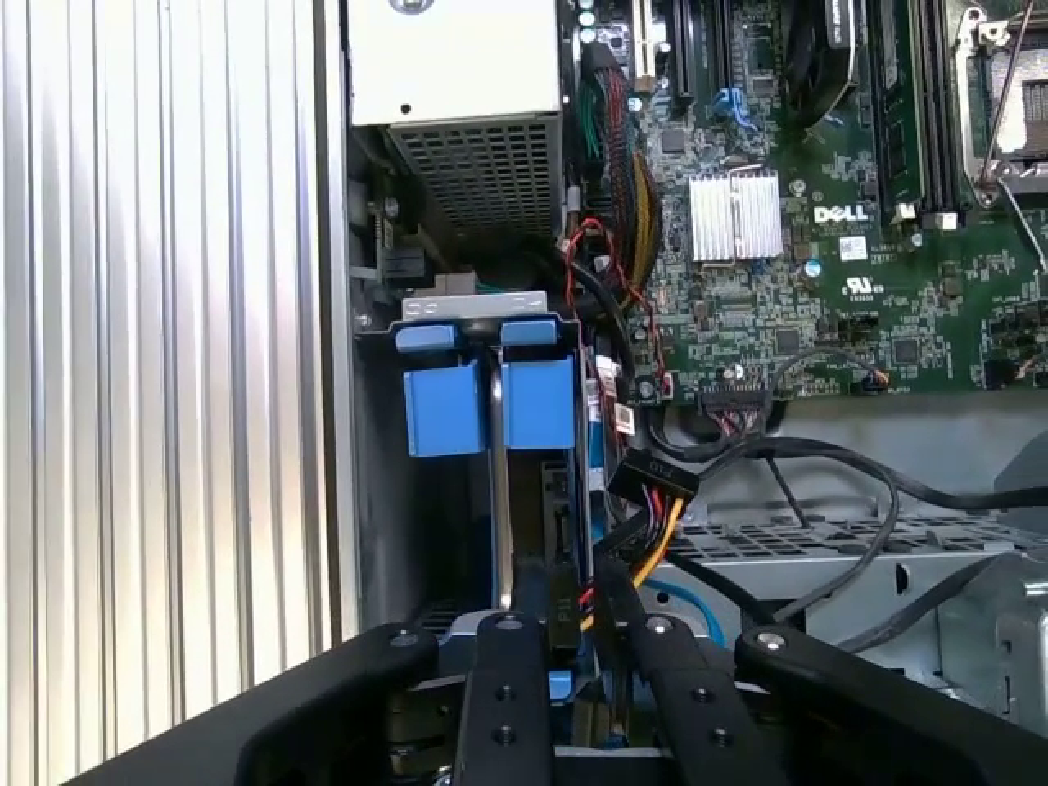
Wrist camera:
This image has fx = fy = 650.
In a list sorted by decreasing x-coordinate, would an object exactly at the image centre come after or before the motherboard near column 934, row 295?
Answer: After
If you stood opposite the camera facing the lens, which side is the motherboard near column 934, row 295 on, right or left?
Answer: Left
